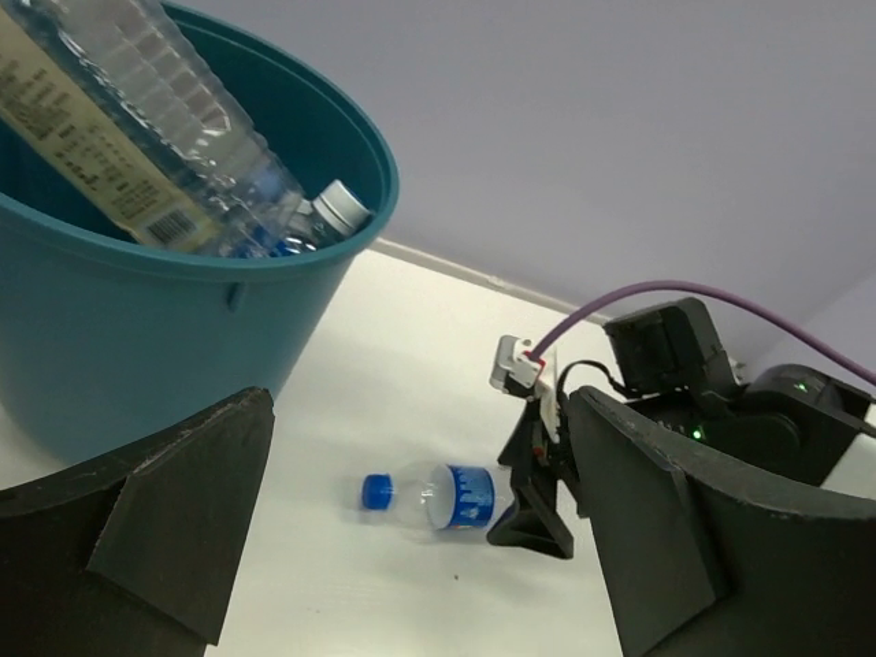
how far in front of the tool tip is the bottle at x=427, y=496, along the approach
(Unit: cm)
Answer: About 10.9 centimetres.
Where is the bin at x=126, y=336 left-right relative to the gripper fingers, and how far? (Unit: cm)
Answer: 14.2 centimetres left.
How far forward must the end effector still travel before its fingertips draw even with the bin at x=126, y=336? (Unit: cm)
Answer: About 7.7 centimetres.
